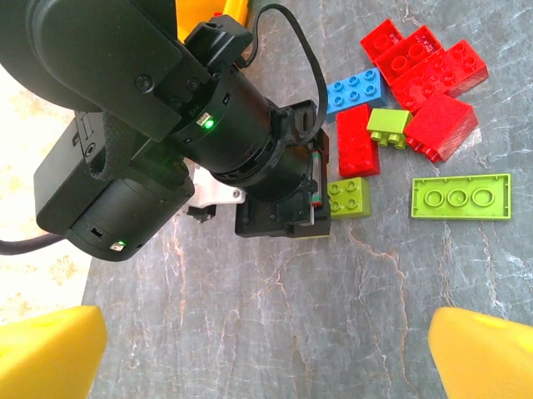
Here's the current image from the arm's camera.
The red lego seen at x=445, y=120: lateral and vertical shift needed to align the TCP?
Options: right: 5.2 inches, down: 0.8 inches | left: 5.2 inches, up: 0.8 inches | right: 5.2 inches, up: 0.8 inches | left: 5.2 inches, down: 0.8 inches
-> right: 5.2 inches, up: 0.8 inches
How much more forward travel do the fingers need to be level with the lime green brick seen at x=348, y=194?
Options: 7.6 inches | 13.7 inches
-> 7.6 inches
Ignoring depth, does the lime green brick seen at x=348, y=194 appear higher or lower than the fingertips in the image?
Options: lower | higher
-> higher
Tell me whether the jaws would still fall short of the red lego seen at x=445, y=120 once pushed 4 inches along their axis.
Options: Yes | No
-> Yes
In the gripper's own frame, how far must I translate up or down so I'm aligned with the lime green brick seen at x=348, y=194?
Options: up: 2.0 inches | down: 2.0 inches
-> down: 2.0 inches
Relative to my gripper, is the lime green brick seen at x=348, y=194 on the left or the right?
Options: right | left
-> right
